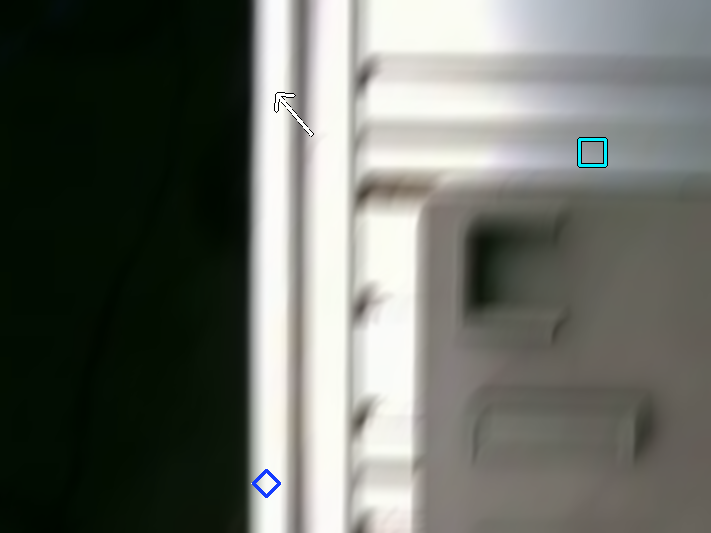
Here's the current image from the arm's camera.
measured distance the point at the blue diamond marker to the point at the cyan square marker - 163 millimetres
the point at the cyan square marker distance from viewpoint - 364 millimetres
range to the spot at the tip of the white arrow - 382 millimetres
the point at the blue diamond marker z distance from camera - 375 millimetres
